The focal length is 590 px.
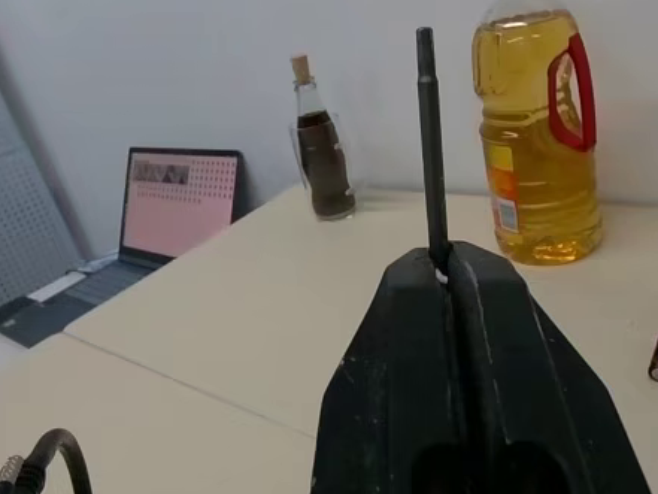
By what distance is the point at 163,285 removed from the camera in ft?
2.363

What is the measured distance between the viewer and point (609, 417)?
6.2 cm

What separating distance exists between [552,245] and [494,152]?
10.2cm

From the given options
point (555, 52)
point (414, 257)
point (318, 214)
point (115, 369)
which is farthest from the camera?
point (318, 214)

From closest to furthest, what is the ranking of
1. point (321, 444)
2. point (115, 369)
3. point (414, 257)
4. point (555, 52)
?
point (321, 444), point (414, 257), point (555, 52), point (115, 369)

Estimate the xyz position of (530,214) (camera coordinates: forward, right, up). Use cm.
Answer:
(51.7, 18.3, 3.0)

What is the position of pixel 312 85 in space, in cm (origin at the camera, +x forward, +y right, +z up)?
(69.1, -1.8, 19.1)

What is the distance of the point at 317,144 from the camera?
0.707 m

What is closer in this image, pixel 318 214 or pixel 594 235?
pixel 594 235

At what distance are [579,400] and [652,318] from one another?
0.435 meters

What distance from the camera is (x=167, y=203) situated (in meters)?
1.123

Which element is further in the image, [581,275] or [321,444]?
[581,275]

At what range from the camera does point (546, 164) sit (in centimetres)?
49.4

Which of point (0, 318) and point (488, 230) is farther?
point (0, 318)

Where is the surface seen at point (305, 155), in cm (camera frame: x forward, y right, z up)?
(71.8, -2.8, 11.1)

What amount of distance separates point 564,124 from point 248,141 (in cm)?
57.6

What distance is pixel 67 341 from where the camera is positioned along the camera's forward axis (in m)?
0.666

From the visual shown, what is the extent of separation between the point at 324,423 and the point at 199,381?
1.589ft

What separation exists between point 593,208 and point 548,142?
8.6cm

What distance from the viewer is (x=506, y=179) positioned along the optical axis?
0.514m

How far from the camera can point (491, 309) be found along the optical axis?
0.238ft

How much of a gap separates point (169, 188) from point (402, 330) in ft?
3.592

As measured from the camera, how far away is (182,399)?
510 mm
